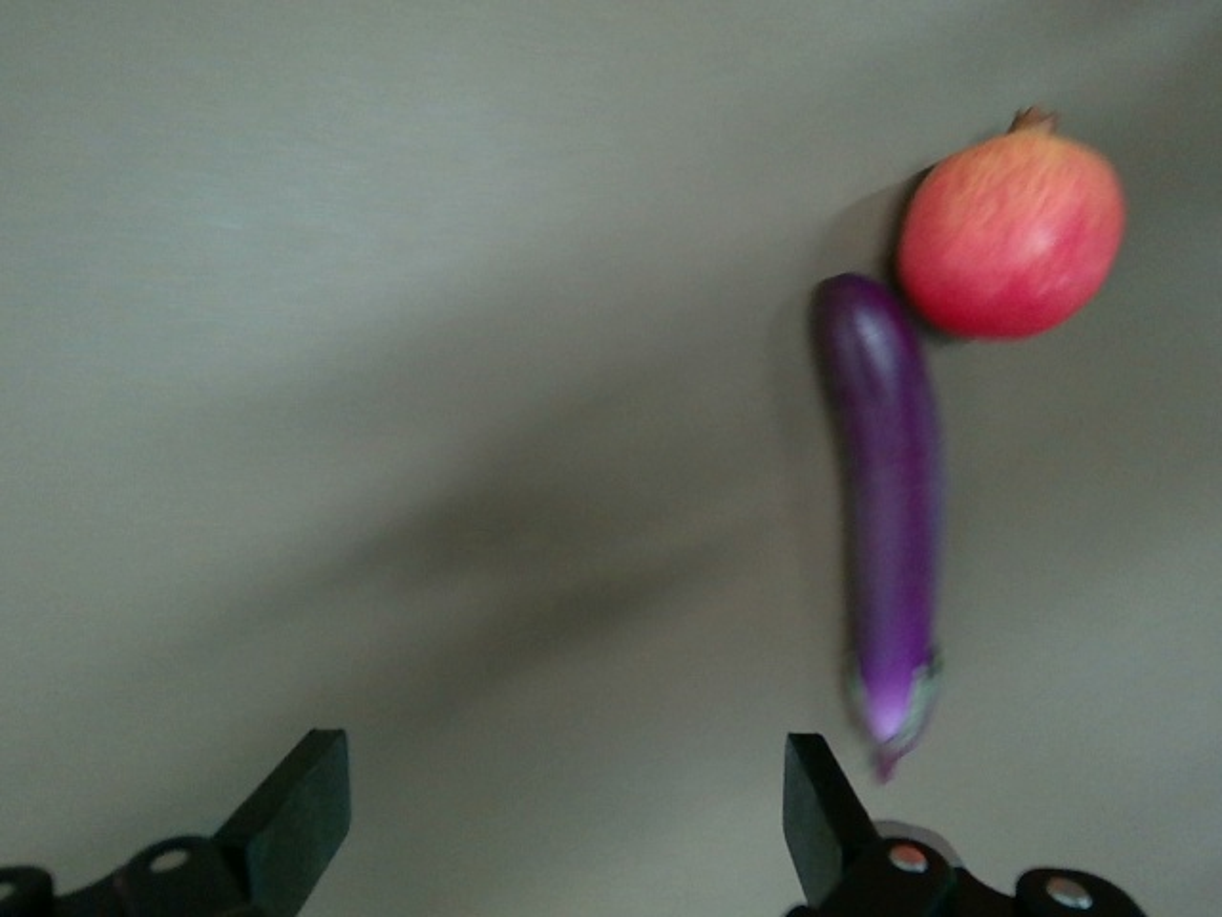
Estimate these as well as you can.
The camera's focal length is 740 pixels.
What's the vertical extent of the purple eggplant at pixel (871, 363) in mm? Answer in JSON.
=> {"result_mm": 35}
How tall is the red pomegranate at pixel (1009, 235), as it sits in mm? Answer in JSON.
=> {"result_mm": 70}
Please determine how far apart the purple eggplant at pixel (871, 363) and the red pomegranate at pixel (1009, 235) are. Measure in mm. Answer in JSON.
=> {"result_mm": 65}
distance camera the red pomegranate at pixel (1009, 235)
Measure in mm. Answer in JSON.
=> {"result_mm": 261}
